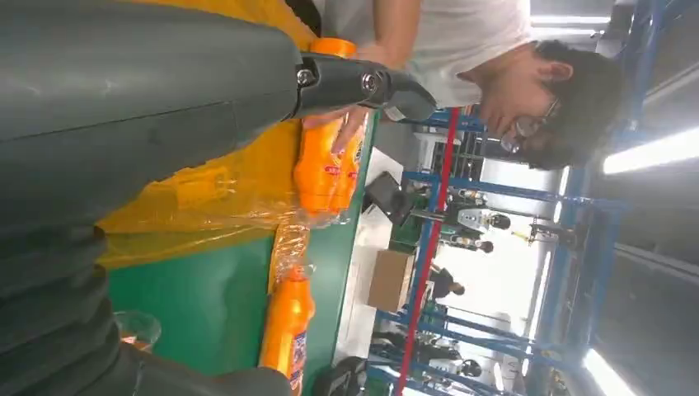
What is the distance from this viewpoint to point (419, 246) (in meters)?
2.608

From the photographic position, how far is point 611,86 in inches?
24.00

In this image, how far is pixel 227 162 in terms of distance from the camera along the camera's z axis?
0.414 m

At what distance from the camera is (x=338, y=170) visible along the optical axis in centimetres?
56.2

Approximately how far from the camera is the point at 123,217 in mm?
302
